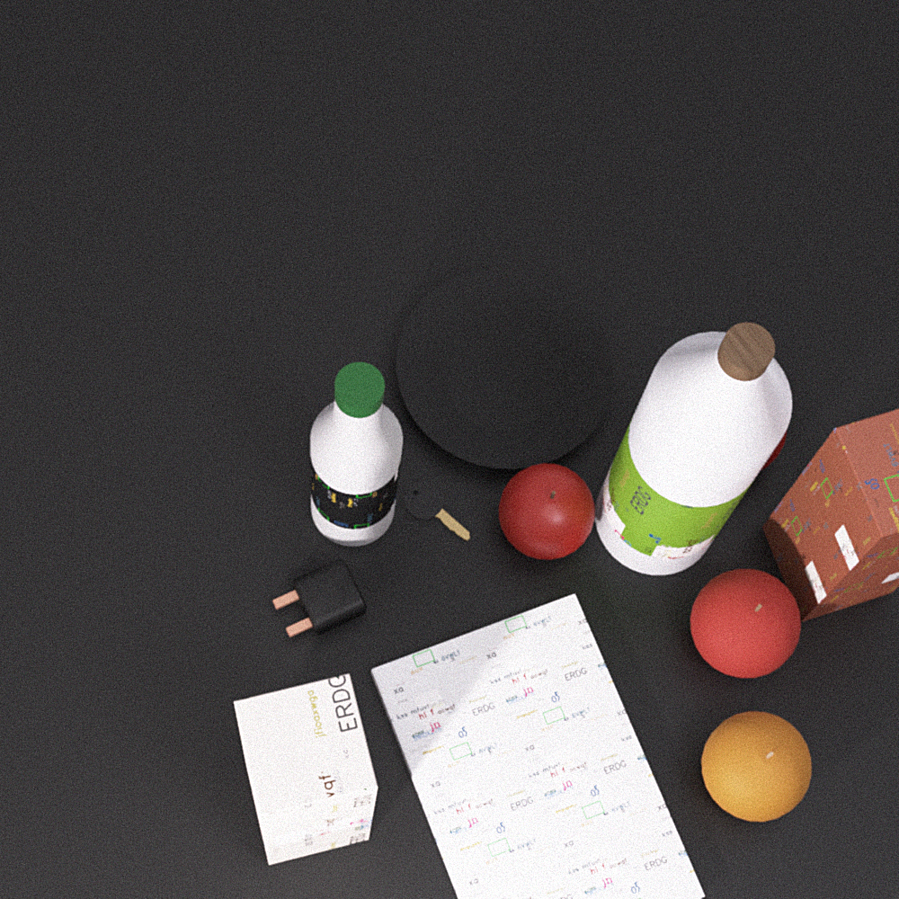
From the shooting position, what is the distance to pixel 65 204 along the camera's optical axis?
1393 mm

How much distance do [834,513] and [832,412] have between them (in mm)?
199

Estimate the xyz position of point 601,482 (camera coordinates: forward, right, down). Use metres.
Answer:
(1.344, 0.111, 0.024)

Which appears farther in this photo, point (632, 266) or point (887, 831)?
point (632, 266)

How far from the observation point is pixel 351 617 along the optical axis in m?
1.281

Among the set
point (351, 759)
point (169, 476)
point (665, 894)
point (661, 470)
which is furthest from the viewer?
point (169, 476)

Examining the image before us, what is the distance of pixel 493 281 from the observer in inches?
54.20

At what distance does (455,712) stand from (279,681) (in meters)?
0.124

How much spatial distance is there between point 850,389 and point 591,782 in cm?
36.4

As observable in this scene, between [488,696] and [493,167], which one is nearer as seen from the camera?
[488,696]

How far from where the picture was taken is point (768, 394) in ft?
3.545

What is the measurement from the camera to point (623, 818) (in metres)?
1.248

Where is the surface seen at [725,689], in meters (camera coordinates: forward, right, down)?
(1.297, 0.194, 0.169)

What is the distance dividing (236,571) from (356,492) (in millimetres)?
146

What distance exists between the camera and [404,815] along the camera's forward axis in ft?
4.105

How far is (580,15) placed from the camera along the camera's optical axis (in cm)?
148.2

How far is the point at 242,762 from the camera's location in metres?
1.256
